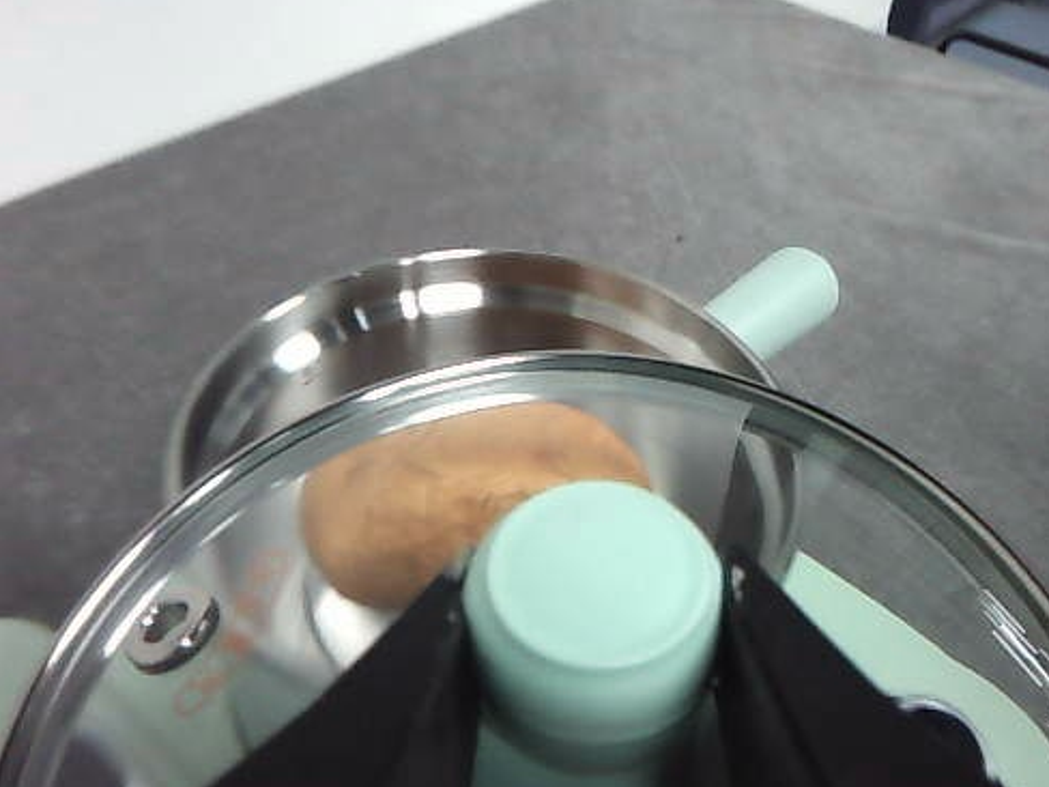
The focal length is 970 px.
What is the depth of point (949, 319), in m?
0.531
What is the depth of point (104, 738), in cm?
15.1
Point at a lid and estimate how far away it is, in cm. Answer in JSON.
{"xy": [220, 624], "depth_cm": 16.9}
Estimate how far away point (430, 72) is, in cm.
69.6
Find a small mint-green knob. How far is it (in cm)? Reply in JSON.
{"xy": [592, 585], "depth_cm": 10.8}
